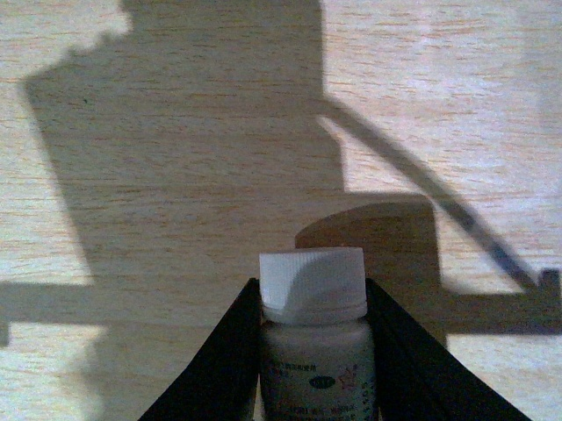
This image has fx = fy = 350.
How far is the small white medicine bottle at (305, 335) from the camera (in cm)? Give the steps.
True span ≈ 2.6 cm
Edge pixels: (261, 338), (371, 333)
Span in the image = √((371 − 261)² + (338 − 333)²) = 110 px
Distance from the camera = focal length × true span / span in the image = 350 × 2.6 / 110 = 8.3 cm
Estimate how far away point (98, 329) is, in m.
0.105
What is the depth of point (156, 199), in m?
0.108
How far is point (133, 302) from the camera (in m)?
0.106
